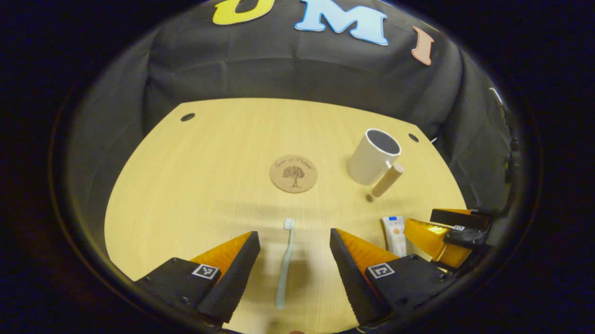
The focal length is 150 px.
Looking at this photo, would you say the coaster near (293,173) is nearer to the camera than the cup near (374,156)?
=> no
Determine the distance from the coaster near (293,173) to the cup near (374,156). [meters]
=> approximately 0.166 meters
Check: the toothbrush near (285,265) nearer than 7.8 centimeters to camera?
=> no
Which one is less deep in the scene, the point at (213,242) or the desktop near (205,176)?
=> the point at (213,242)
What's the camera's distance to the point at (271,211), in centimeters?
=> approximately 25.4 centimeters
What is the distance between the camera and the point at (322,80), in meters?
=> approximately 0.597 meters
